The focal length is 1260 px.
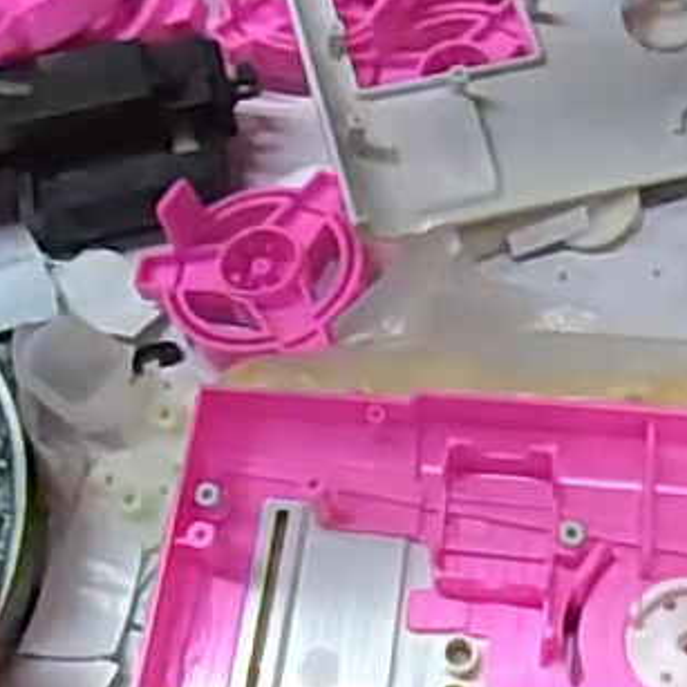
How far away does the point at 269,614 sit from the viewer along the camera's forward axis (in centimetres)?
24.5

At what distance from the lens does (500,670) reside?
9.13 inches

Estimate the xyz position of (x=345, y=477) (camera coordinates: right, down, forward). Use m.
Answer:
(0.000, 0.027, 0.250)

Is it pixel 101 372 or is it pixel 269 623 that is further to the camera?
pixel 101 372

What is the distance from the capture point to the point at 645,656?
22.9cm

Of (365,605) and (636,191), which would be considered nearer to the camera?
(365,605)

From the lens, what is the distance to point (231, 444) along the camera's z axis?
0.825 ft

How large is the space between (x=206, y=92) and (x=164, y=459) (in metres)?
0.09

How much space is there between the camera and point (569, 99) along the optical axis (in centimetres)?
31.3

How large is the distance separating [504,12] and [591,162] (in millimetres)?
53

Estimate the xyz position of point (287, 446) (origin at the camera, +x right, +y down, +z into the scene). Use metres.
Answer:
(-0.011, 0.021, 0.252)

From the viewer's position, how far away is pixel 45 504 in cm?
28.8

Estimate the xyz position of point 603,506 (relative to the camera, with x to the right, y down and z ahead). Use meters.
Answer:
(0.050, 0.031, 0.241)

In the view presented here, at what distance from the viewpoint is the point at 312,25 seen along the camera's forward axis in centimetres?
31.4

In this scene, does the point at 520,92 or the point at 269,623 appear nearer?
the point at 269,623

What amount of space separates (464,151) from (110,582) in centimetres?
13.0

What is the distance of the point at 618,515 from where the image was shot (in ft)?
0.79

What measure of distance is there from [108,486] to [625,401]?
0.12 meters

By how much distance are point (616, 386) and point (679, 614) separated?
4.5 cm

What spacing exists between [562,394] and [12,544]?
0.409 ft

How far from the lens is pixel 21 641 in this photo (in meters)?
0.27
